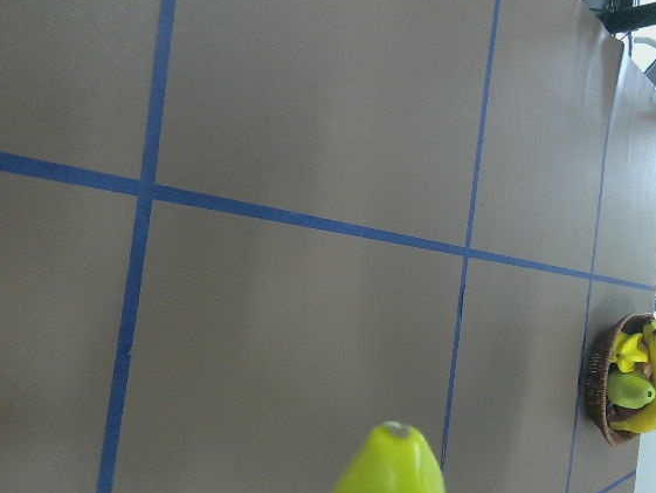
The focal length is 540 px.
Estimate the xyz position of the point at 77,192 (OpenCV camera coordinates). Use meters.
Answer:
(-0.146, -0.031, 0.317)

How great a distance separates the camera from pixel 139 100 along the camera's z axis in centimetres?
33.9

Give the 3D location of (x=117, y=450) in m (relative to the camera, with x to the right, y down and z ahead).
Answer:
(-0.134, 0.130, 0.344)

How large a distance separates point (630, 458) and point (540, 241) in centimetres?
68.3

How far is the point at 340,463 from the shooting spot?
49.4 cm

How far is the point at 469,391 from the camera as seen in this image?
2.124 feet

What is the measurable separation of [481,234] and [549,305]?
0.750ft

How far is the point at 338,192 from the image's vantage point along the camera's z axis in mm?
470

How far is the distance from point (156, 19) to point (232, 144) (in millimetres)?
93

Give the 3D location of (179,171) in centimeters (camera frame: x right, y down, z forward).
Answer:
(-9.9, -5.0, 36.2)

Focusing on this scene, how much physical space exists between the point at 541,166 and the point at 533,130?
0.184 ft

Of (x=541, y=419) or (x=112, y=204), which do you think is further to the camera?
(x=541, y=419)

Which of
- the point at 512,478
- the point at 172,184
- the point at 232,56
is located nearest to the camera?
the point at 172,184

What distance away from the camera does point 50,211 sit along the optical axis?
0.307 metres

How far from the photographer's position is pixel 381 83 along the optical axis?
500mm

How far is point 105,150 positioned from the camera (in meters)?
0.327

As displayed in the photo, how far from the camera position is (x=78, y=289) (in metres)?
0.321

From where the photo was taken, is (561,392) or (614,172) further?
(614,172)

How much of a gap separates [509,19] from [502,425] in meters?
0.512

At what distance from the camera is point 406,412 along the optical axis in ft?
1.839

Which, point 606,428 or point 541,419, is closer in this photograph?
point 541,419

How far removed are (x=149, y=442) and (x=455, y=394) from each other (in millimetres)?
379

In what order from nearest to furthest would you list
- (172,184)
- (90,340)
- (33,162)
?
(33,162) → (90,340) → (172,184)
